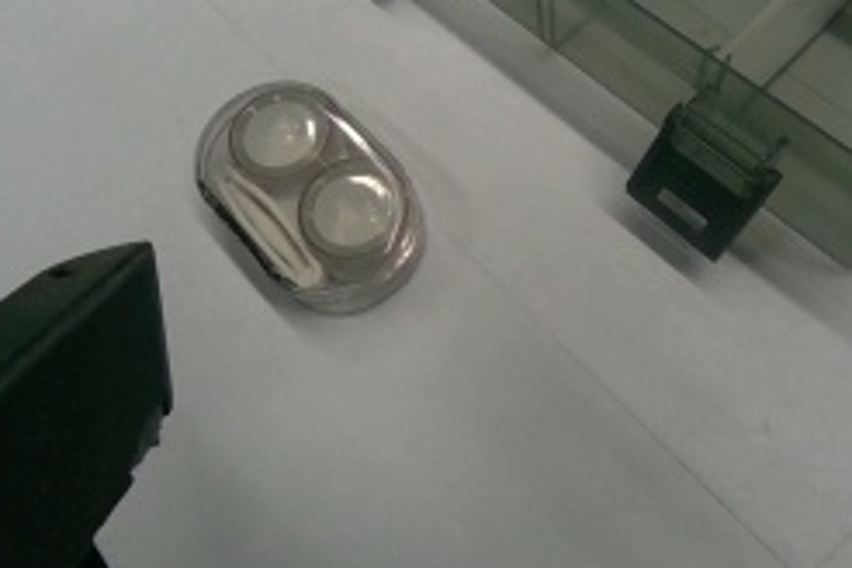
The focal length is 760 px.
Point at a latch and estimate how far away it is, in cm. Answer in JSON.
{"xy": [704, 178], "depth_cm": 16.3}
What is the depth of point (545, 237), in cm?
18.5
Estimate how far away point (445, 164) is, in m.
0.197
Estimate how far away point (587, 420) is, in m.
0.167
